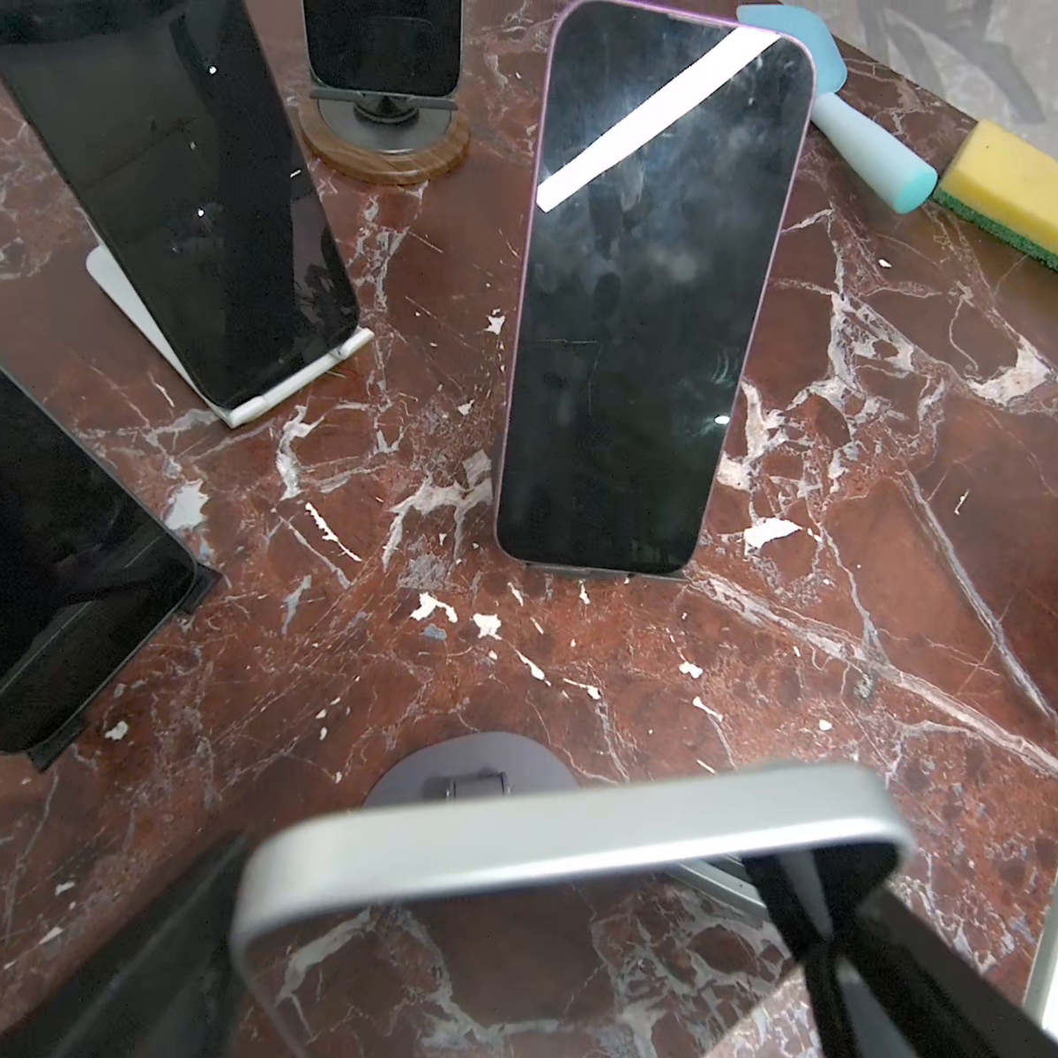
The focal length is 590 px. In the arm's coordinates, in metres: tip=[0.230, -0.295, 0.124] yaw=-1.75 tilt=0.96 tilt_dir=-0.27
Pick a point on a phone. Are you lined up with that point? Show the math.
Phone: pixel (563, 821)
Where the gripper would land, going straight down: (522, 869)
Gap right in the image ≈ -0.002 m
Gap up in the image ≈ 0.004 m
Image right, in the arm's axes = (cos(yaw), sin(yaw)) = (cos(-1.75), sin(-1.75)) = (-0.178, -0.984)
Image up, in the arm's axes = (-sin(yaw), cos(yaw)) = (0.984, -0.178)
Move = gap right × image right + gap up × image up = -0.002 × (-0.178, -0.984) + 0.004 × (0.984, -0.178) = (0.004, 0.001) m
New position = tip + move = (0.230, -0.295) + (0.004, 0.001) = (0.234, -0.294) m
Distance to move = √(0.004² + 0.001²) = 0.004 m
Lined up (within 0.02 m)? 0.004 < 0.02, so yes
